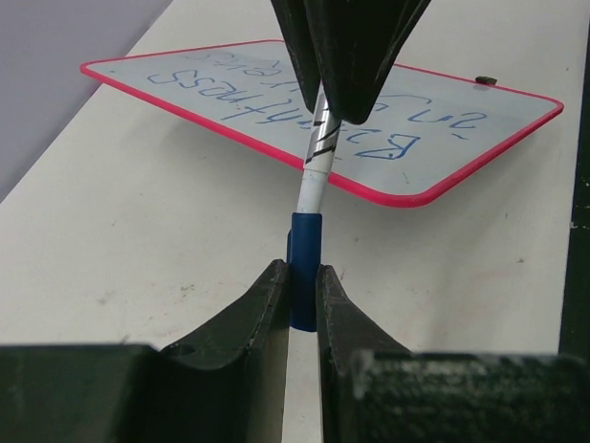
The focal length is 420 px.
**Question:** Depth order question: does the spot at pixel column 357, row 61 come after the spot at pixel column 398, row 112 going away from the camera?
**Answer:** no

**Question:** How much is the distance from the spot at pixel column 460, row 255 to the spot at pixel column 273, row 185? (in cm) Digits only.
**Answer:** 22.5

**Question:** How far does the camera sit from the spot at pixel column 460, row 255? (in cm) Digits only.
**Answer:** 38.6

